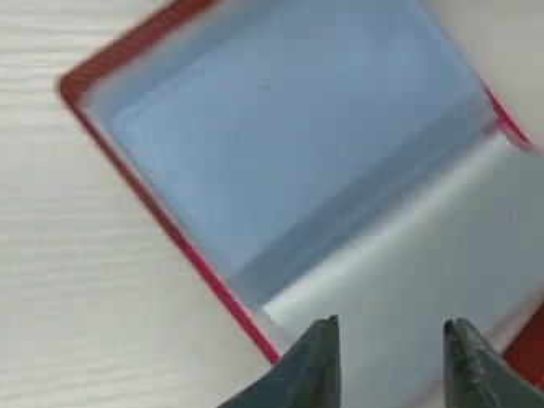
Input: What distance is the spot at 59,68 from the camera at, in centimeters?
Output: 21.6
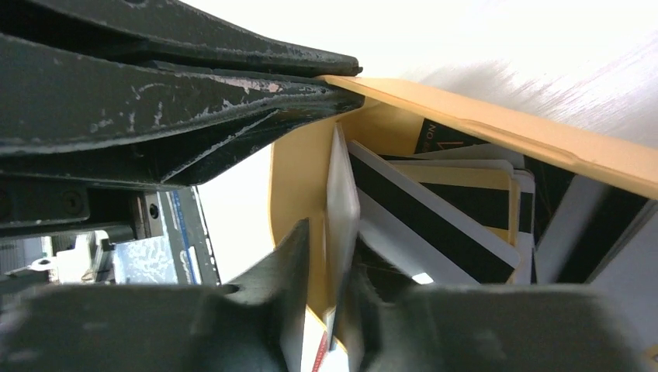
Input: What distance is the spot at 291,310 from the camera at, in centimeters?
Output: 6.8
